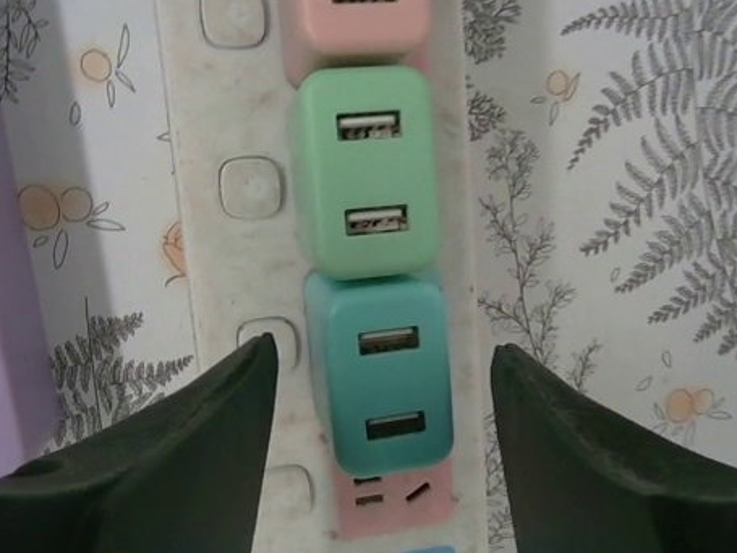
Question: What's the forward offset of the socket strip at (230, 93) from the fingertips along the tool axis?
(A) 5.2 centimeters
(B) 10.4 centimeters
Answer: (A) 5.2 centimeters

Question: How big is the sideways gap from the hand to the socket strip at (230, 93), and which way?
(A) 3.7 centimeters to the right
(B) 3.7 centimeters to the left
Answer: (B) 3.7 centimeters to the left

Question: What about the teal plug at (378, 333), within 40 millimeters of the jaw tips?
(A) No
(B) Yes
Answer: (B) Yes

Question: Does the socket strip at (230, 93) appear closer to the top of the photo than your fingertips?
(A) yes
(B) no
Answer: (A) yes

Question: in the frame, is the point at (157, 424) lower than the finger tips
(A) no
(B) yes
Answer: (B) yes

